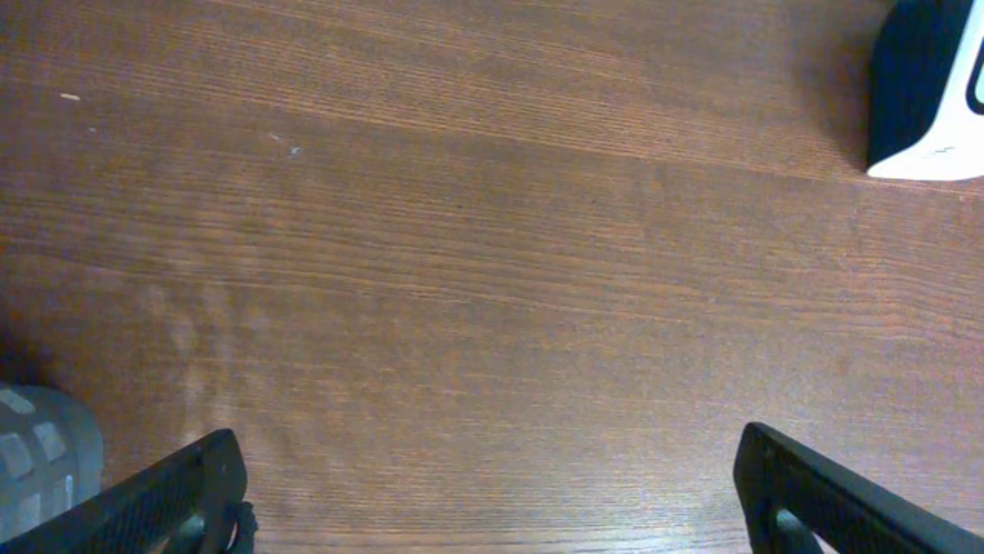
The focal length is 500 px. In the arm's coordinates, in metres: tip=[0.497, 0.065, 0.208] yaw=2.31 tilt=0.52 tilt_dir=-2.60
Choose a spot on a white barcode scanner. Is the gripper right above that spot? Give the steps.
White barcode scanner: at (927, 82)
Going straight down, the gripper lands at: (451, 350)
Error right in the image ≈ 0.280 m
Error up in the image ≈ 0.165 m
Image right, in the arm's axes = (cos(yaw), sin(yaw)) = (cos(2.31), sin(2.31)) = (-0.674, 0.739)
Image up, in the arm's axes = (-sin(yaw), cos(yaw)) = (-0.739, -0.674)
Move = error right × image right + error up × image up = 0.280 × (-0.674, 0.739) + 0.165 × (-0.739, -0.674) = (-0.311, 0.096) m
Target = tip + move = (0.497, 0.065) + (-0.311, 0.096) = (0.186, 0.161) m
Length of the move = √((-0.311)² + 0.096²) = 0.325 m
Lined up (within 0.02 m)? 0.325 ≥ 0.02, so no
